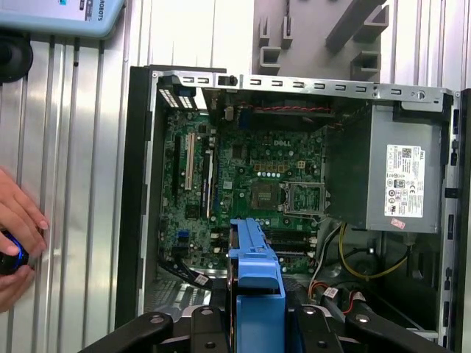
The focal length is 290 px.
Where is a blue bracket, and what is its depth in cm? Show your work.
Location: (260, 308)
Endpoints: (238, 287), (282, 284)
Size in pixels = sqrt((282 - 238)^2 + (287 - 284)^2) = 44 px
True size: about 2.0 cm
Distance from the camera = focal length * true size / size in pixels = 290 * 2.0 / 44 = 13.2 cm
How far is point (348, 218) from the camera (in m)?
0.360
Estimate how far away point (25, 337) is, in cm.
46.2
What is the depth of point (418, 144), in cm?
31.5
